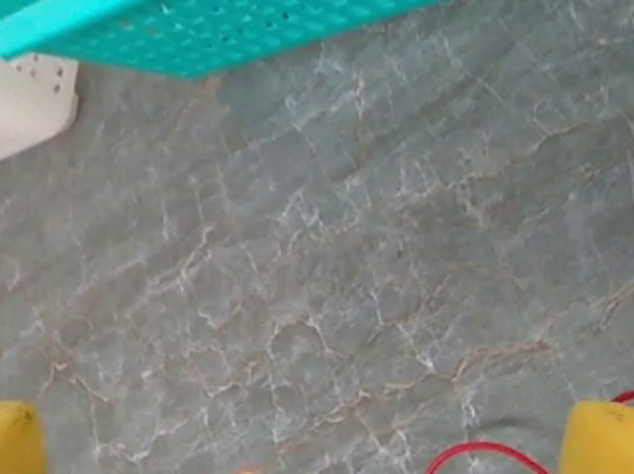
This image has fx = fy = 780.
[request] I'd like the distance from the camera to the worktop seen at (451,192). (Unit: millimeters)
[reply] 251
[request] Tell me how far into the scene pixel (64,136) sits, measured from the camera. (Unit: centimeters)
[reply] 41
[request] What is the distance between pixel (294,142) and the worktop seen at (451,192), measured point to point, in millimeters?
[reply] 76
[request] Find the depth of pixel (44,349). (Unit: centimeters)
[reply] 37
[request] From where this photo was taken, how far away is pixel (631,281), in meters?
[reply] 0.21
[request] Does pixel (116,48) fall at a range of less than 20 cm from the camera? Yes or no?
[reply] no
